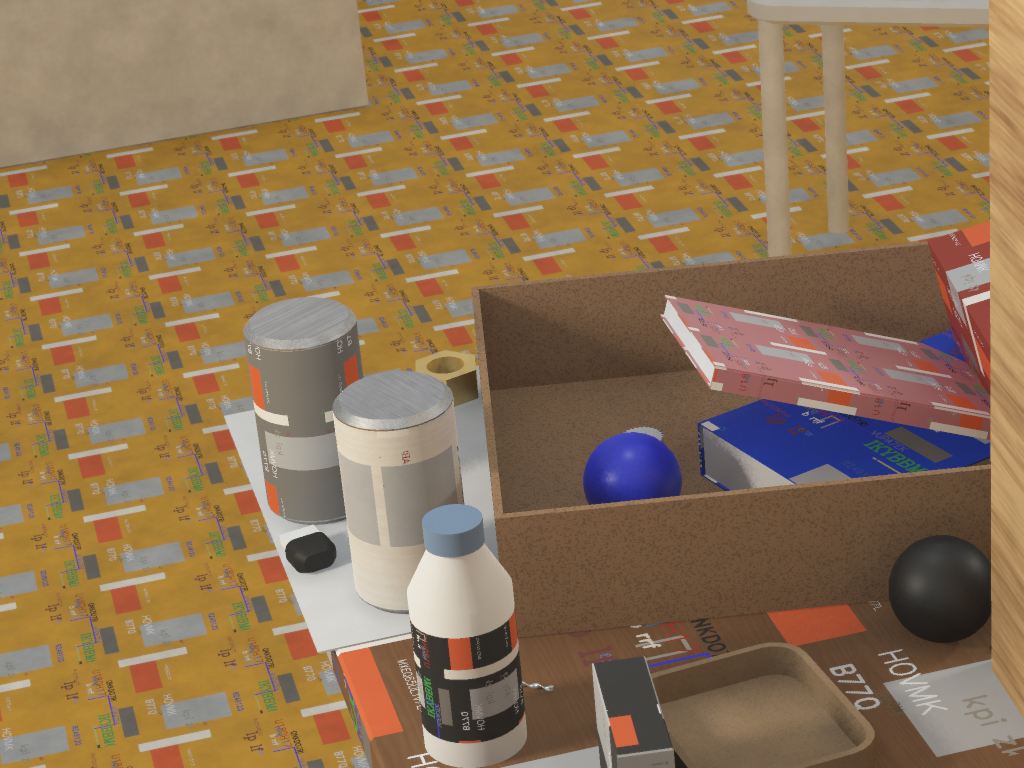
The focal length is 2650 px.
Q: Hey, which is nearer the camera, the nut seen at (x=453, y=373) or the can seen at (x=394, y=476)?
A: can
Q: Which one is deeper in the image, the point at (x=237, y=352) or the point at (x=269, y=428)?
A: point at (x=237, y=352)
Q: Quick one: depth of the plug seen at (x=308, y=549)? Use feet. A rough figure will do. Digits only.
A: 5
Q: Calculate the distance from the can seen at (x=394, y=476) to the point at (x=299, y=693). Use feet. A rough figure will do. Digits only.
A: 4
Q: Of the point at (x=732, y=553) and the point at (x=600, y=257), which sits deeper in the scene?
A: point at (x=600, y=257)
